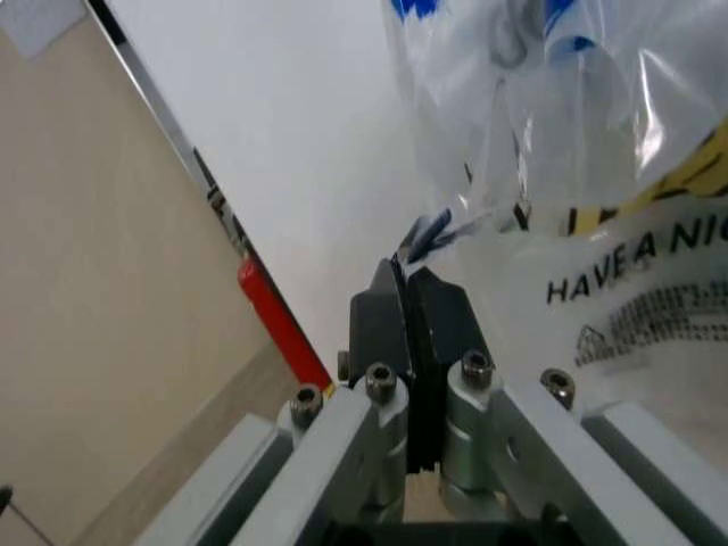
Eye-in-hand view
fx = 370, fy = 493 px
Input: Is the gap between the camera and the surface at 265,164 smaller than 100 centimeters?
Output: Yes
